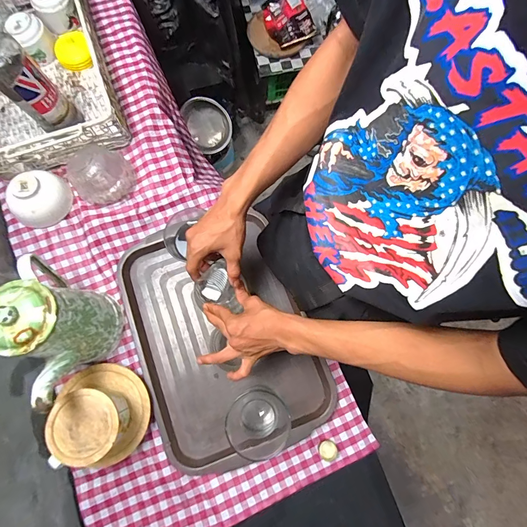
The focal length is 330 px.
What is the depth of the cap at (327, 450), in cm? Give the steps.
Endpoints: (328, 439), (328, 462)
True span ≈ 3.8 cm
Span in pixels = 462 - 439 = 23 px
Distance = focal length * true span / span in pixels = 330 * 3.8 / 23 = 54.5 cm
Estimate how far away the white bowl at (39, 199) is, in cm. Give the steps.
Endpoints: (5, 198), (73, 198)
True span ≈ 12.4 cm
Span in pixels = 73 - 5 = 68 px
Distance = focal length * true span / span in pixels = 330 * 12.4 / 68 = 60.2 cm
